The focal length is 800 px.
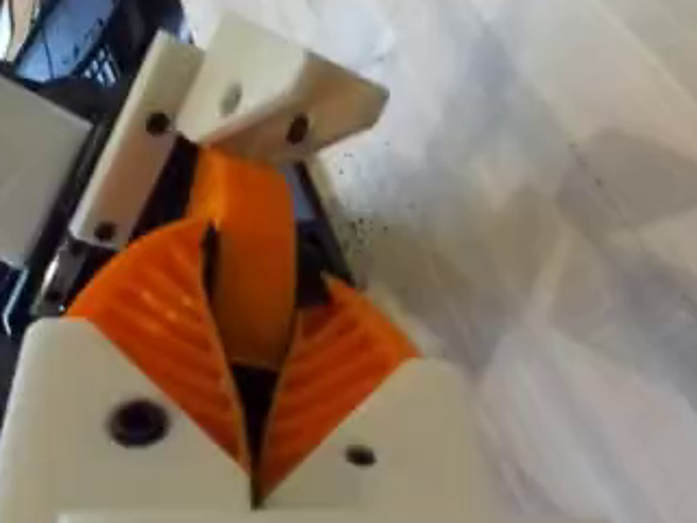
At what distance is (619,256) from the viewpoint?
320 mm

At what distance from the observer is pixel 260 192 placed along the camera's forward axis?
0.197m

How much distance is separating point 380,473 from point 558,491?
0.684ft

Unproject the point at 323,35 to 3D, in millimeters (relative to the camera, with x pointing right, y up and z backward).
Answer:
(-17, 147, -514)

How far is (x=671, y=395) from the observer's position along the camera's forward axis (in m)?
0.298

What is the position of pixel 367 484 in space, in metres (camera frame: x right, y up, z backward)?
(0.003, -0.038, -0.141)

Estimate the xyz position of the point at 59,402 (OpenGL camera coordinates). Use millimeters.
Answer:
(-52, -26, -141)

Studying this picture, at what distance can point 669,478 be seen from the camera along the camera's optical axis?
29.5 centimetres

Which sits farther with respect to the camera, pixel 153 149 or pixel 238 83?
pixel 153 149

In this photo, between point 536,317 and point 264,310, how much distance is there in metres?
0.191

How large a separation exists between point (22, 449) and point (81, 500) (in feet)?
0.051

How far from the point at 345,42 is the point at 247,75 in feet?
0.925

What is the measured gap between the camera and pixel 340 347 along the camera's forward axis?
0.572 feet

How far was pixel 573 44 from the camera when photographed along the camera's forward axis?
0.349m

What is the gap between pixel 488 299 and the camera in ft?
1.217

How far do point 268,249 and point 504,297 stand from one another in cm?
19.5

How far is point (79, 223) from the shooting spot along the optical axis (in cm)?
25.1

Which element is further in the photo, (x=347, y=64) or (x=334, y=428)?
(x=347, y=64)

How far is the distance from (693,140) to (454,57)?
0.142 metres

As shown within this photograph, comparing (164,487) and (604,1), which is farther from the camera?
(604,1)

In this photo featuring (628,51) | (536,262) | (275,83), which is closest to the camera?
(275,83)

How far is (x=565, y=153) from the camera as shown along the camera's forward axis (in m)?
0.346

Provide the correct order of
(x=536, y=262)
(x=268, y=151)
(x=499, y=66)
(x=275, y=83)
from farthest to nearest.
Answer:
(x=499, y=66) > (x=536, y=262) > (x=268, y=151) > (x=275, y=83)
